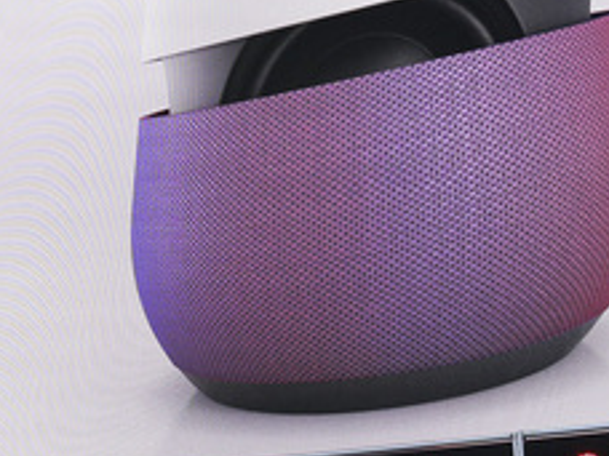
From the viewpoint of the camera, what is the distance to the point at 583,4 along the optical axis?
5837 millimetres

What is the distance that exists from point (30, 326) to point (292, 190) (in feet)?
4.71

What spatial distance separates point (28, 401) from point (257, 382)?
1128 mm

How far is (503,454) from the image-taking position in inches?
224

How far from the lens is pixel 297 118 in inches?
233

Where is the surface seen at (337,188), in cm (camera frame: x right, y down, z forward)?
(13, -16, 579)

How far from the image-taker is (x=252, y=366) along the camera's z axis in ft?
19.2

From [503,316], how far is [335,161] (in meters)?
0.90

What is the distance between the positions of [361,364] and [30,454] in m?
1.57

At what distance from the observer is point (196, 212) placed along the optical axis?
6035 mm

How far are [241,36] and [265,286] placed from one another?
3.59 feet

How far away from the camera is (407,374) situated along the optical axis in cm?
565

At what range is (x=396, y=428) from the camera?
568 cm

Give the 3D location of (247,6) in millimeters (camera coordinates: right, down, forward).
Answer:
(-246, -942, 6161)

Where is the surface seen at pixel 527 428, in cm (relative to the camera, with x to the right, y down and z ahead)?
(82, 74, 551)

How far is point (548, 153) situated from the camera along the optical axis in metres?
5.57

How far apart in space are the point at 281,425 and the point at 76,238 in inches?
53.3

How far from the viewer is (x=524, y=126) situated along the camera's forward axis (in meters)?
5.58
